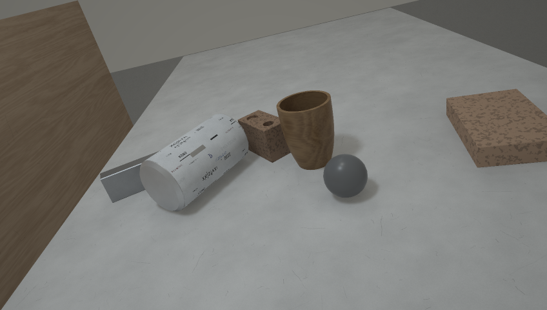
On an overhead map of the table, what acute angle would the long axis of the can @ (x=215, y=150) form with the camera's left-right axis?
56 deg
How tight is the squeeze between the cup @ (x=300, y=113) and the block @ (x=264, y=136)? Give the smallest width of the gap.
12 mm
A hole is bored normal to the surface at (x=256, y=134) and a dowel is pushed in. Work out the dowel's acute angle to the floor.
0 deg
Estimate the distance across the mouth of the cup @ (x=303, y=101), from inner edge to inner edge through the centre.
53 mm
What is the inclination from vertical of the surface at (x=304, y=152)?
10 deg
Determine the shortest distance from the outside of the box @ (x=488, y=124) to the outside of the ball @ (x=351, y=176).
107 mm
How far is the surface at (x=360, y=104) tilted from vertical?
90 deg
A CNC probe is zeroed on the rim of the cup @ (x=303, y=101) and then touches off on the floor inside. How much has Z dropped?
75 mm
